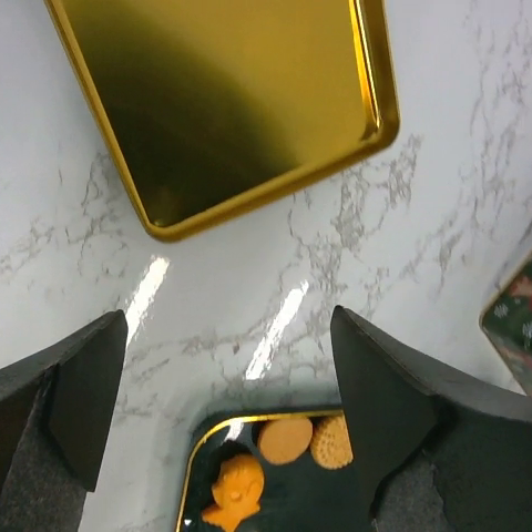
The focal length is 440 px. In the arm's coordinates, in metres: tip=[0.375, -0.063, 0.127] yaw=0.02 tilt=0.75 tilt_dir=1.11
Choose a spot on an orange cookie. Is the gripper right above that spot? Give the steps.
Orange cookie: pixel (285, 438)
Going straight down, the gripper lands at: (151, 260)
Offset right in the picture ≈ 0.088 m
Offset up in the picture ≈ -0.136 m
Picture right, in the arm's axes = (cos(yaw), sin(yaw)) = (cos(0.02), sin(0.02)) = (1.000, 0.020)
Picture up, in the arm's axes = (-sin(yaw), cos(yaw)) = (-0.020, 1.000)
Move = offset right × picture right + offset up × picture up = 0.088 × (1.000, 0.020) + (-0.136) × (-0.020, 1.000) = (0.091, -0.134) m
Goal = tip + move = (0.375, -0.063) + (0.091, -0.134) = (0.466, -0.197) m
Distance to move = √(0.091² + (-0.134)²) = 0.162 m
Lined up (within 0.02 m)? 0.162 ≥ 0.02, so no
